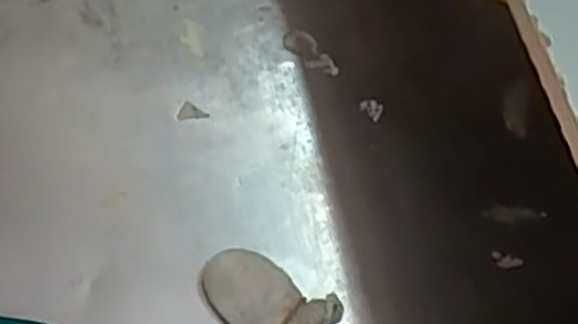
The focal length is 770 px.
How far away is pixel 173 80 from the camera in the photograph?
35.7cm

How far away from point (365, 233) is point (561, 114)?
0.121m

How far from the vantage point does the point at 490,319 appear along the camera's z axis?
342 mm

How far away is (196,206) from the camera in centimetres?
33.8

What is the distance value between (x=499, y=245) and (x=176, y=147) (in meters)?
0.148

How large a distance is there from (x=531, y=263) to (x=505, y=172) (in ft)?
0.141

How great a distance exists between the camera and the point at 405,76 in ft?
1.257

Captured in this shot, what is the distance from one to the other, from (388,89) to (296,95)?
0.045 metres

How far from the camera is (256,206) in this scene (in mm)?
342

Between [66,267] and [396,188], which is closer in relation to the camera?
[66,267]

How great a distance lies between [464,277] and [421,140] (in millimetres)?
66

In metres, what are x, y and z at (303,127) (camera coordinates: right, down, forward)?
(0.006, -0.016, 0.362)

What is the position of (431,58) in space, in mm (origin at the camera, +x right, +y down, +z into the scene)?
(68, -51, 390)

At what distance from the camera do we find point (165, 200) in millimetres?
336

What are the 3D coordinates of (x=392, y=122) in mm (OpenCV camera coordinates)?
(47, -19, 373)

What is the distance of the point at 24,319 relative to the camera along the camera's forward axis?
0.299 meters

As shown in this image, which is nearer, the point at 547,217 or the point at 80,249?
the point at 80,249

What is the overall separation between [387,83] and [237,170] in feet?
0.286

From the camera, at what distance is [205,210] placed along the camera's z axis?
13.32 inches

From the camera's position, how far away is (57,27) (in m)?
0.356
